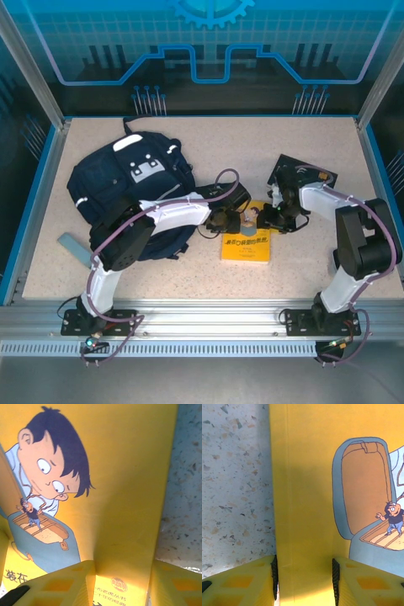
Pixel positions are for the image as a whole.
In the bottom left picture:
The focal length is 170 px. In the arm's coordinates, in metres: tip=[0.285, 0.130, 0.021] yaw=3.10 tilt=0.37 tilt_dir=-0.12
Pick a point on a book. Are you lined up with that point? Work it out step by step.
Book: pixel (126, 454)
Spot straight below the gripper: (121, 566)
Gap right in the image ≈ 0.000 m
Gap up in the image ≈ 0.061 m
Image right, in the arm's axes = (cos(yaw), sin(yaw)) = (cos(3.10), sin(3.10)) = (-0.999, 0.042)
Image up, in the arm's axes = (-sin(yaw), cos(yaw)) = (-0.042, -0.999)
Move = gap right × image right + gap up × image up = 0.000 × (-0.999, 0.042) + 0.061 × (-0.042, -0.999) = (-0.003, -0.061) m
Target = tip + move = (0.285, 0.130) + (-0.003, -0.061) = (0.282, 0.069) m
Length of the move = √((-0.003)² + (-0.061)²) = 0.061 m
Lined up (within 0.02 m)? 0.061 ≥ 0.02, so no
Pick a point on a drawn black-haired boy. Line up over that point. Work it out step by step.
Drawn black-haired boy: pixel (55, 458)
Spot straight below the gripper: (121, 566)
Gap right in the image ≈ -0.034 m
Gap up in the image ≈ 0.059 m
Image right, in the arm's axes = (cos(yaw), sin(yaw)) = (cos(3.10), sin(3.10)) = (-0.999, 0.042)
Image up, in the arm's axes = (-sin(yaw), cos(yaw)) = (-0.042, -0.999)
Move = gap right × image right + gap up × image up = -0.034 × (-0.999, 0.042) + 0.059 × (-0.042, -0.999) = (0.031, -0.060) m
Target = tip + move = (0.285, 0.130) + (0.031, -0.060) = (0.316, 0.070) m
Length of the move = √(0.031² + (-0.060)²) = 0.068 m
Lined up before moving (within 0.02 m)? 0.068 ≥ 0.02, so no
